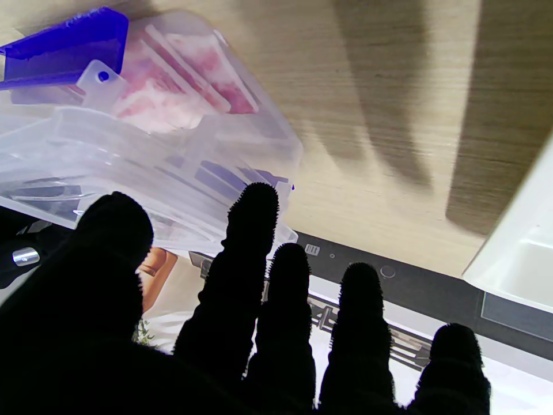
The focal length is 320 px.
Input: closest to cam between the surface at <483, 151> and the surface at <240, 24>?
Output: The surface at <240, 24>.
Input: Estimate the distance between the camera and the surface at <502, 132>. Use cm.
Output: 15 centimeters.
Input: Depth reading at the surface at <447, 110>? Use cm.
Output: 15 centimeters.
Input: Which is nearer in depth, the surface at <487, 124> or the surface at <516, 259>?
Output: The surface at <487, 124>.
Input: Based on this photo, what's the distance between the surface at <516, 259> and the surface at <240, 24>? Use cm.
Output: 24 centimeters.
